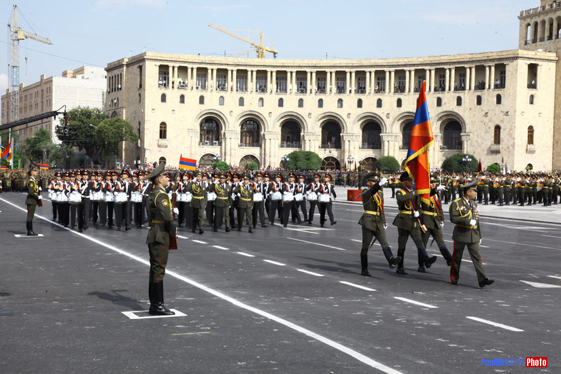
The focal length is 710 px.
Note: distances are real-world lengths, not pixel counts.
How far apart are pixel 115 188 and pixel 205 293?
12265 millimetres

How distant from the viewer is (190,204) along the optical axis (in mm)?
22344

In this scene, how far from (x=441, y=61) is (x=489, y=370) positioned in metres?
76.3

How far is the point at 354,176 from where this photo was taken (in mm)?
62125

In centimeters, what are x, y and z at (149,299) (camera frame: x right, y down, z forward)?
(-171, 147, 930)

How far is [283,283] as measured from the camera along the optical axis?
11805mm

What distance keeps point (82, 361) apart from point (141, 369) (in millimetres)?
677

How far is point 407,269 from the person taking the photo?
13.9 meters

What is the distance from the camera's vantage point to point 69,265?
13836 millimetres

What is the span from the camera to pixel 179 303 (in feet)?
32.8

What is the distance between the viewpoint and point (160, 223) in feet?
31.4

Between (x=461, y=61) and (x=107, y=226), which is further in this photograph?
(x=461, y=61)

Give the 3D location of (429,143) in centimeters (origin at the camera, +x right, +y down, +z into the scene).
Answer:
(308, -89, 1467)

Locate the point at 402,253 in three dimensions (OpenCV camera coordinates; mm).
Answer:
(2293, 1255, 13297)

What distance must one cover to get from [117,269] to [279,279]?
3.17 m

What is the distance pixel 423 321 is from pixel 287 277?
3922 mm

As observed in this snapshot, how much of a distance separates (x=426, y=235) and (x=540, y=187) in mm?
30253

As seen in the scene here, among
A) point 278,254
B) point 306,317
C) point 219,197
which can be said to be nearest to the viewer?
point 306,317

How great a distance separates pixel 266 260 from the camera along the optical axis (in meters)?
14.8

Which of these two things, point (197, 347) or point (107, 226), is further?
point (107, 226)

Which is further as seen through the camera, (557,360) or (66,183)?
(66,183)

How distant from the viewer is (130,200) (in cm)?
2258

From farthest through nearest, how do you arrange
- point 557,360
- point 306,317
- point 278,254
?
1. point 278,254
2. point 306,317
3. point 557,360
